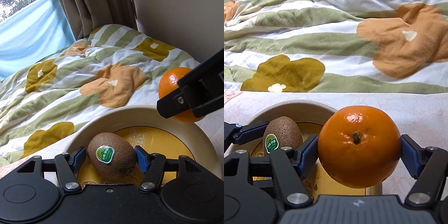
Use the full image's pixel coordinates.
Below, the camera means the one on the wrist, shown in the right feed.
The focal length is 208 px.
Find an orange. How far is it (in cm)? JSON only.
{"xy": [359, 146], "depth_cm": 11.5}
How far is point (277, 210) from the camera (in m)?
0.051
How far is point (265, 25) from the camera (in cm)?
69.2
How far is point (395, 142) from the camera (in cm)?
12.2
